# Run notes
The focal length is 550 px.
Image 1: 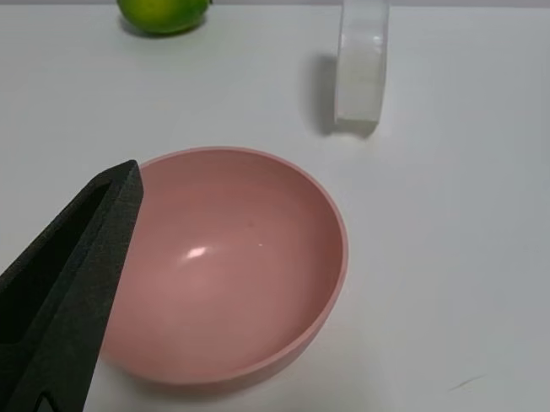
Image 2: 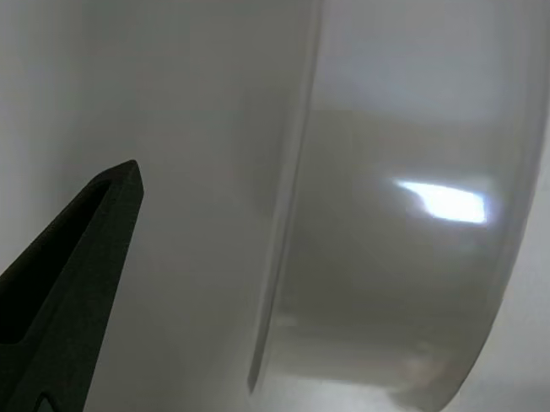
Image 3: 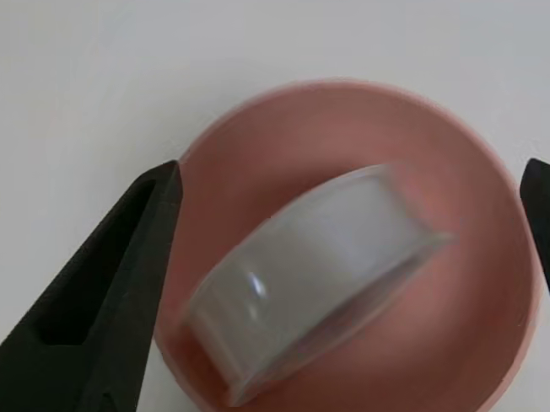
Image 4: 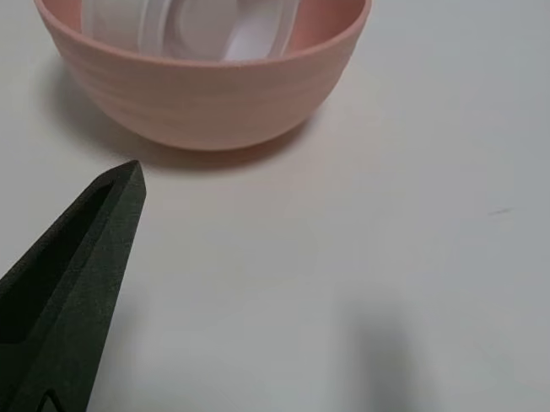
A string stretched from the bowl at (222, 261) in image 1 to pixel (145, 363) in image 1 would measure 8.9 cm.
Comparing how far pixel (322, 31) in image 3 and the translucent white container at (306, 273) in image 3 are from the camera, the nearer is the translucent white container at (306, 273) in image 3.
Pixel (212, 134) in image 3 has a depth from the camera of 23.0 cm.
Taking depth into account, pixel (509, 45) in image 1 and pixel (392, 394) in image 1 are 37.8 cm apart.
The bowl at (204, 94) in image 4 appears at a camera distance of 20.7 cm.
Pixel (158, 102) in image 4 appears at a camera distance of 21.5 cm.
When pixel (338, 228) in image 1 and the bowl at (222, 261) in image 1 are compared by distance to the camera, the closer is pixel (338, 228) in image 1.
